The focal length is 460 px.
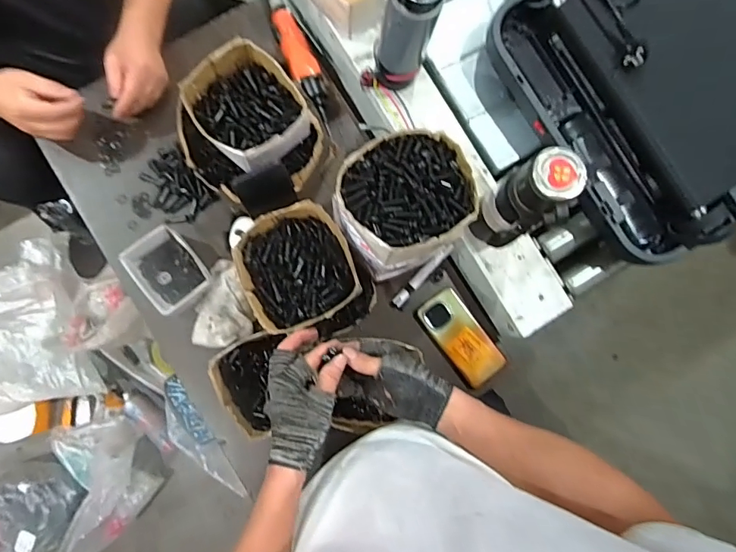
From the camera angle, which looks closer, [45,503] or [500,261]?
[500,261]

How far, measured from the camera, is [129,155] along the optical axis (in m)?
0.790

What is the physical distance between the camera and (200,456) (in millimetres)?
1057

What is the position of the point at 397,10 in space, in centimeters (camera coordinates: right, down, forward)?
(3.8, -33.8, 59.3)

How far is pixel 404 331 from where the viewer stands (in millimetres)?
796

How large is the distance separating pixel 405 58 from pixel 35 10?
61.9 centimetres

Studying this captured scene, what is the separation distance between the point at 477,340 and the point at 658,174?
0.410 metres

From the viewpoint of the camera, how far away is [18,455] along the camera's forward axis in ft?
4.336

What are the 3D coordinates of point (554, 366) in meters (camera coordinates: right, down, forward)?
(0.626, 0.304, 1.557)

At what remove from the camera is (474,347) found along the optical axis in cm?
79.5

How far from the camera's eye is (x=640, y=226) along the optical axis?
79.4 cm

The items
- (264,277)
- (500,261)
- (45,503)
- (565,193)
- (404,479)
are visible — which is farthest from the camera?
(45,503)

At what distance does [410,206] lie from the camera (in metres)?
0.558

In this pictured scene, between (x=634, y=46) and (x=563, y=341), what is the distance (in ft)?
3.500

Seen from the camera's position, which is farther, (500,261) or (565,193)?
(500,261)

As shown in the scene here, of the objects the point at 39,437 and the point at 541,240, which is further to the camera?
the point at 39,437

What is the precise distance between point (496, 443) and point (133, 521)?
3.956 ft

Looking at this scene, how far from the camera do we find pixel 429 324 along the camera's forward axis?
0.793 m

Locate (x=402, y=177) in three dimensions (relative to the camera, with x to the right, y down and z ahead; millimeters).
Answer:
(42, -118, 556)

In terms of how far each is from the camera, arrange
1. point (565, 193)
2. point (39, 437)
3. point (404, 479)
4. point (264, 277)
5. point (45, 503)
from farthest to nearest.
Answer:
point (39, 437)
point (45, 503)
point (264, 277)
point (565, 193)
point (404, 479)

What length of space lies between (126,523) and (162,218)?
0.951m

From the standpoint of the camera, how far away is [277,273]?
0.662 metres

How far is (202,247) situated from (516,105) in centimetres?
57.4
